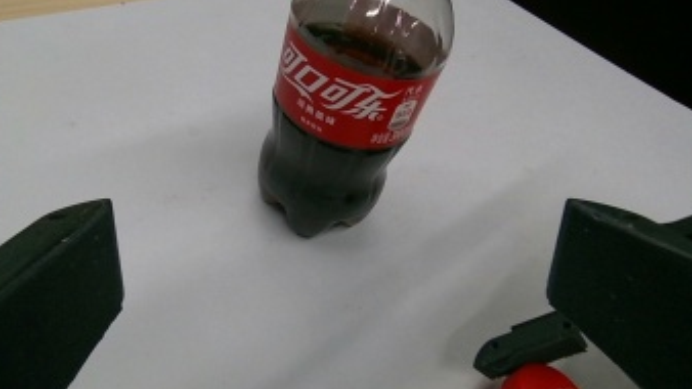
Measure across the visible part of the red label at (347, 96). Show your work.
True size ≈ 5.5 cm
Opposite edges: (279, 73), (415, 119)
Size in the image = √((415 − 279)² + (119 − 73)²) = 144 px
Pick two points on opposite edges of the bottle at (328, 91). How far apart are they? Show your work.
True size ≈ 5.5 cm
Opposite edges: (277, 81), (417, 110)
Size in the image = √((417 − 277)² + (110 − 81)²) = 143 px
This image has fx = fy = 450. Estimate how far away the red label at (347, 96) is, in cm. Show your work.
Depth = focal length × true size ÷ size in the image = 450 × 5.5 ÷ 144 = 17.2 cm
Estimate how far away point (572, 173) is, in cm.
31.2
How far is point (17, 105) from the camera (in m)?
0.235
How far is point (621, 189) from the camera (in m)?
0.313
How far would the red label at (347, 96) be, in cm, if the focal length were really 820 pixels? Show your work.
Depth = focal length × true size ÷ size in the image = 820 × 5.5 ÷ 144 = 31.3 cm
